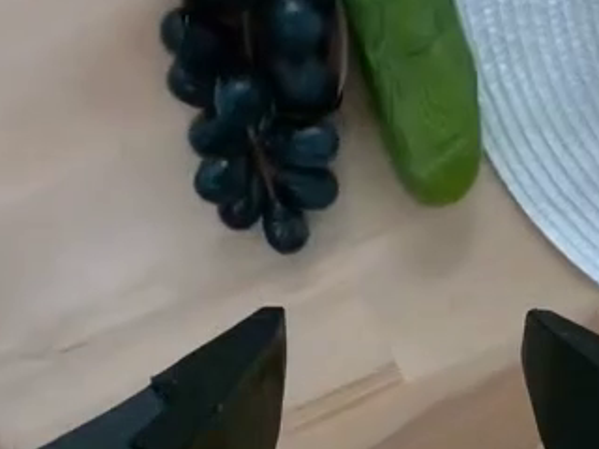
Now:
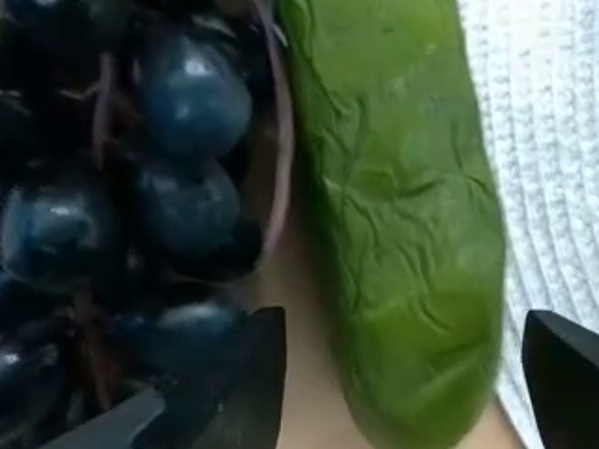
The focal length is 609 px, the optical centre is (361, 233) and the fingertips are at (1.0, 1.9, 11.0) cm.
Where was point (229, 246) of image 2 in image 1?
[321, 94]
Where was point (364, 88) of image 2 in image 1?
out of view
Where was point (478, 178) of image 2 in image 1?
[454, 39]
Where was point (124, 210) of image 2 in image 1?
[268, 83]
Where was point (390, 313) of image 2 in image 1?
[410, 122]
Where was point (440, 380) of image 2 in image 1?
[443, 157]
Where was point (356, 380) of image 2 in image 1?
[398, 162]
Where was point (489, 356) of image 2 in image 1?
[471, 144]
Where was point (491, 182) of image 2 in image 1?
[464, 40]
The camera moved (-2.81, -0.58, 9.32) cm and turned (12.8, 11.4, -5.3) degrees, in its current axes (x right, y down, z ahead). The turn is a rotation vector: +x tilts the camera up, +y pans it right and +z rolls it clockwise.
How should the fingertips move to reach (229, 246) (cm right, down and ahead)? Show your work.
Same point in image 1: (321, 94)
Lens distortion: small
With the camera's turn undone = (321, 94) rotated by (-12.8, -11.4, 5.3) degrees = (205, 222)
Disparity in x = 205 - 229 = -24 px
Pixels from centre = 205 - 361 = -156 px
Depth = (focal length * move right - pixels from centre * move ahead) / disparity = (609 * (-2.81) - (-156) * 9.32) / (-24) = (-1711.29 - (-1453.92)) / (-24) = -257.37 / (-24) = 10.7 cm
Right of the camera = (x - centre x) * depth / focal length = (229 - 361) * 10.7 / 609 = -2.3 cm
Down from the camera = (y - centre y) * depth / focal length = (246 - 233) * 10.7 / 609 = 0.2 cm
Offset = (right, down, depth) - fingertips = (-2.3, 0.2, 10.7) - (1.0, 1.9, 11.0) = (-3.3, -1.7, -0.3) cm
Would the fingertips close on that exact spot? maybe
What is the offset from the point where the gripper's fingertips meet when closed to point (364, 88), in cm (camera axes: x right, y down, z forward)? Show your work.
Same point in image 1: out of view, so can't triangulate
Estimated depth ~ 10.3 cm
Right of the camera = (x - centre x) * depth / focal length = (364 - 361) * 10.3 / 609 = 0.1 cm
Down from the camera = (y - centre y) * depth / focal length = (88 - 233) * 10.3 / 609 = -2.5 cm
Offset = (right, down, depth) - fingertips = (0.1, -2.5, 10.3) - (1.0, 1.9, 11.0) = (-0.9, -4.4, -0.7) cm
Would the fingertips close on that exact spot? no
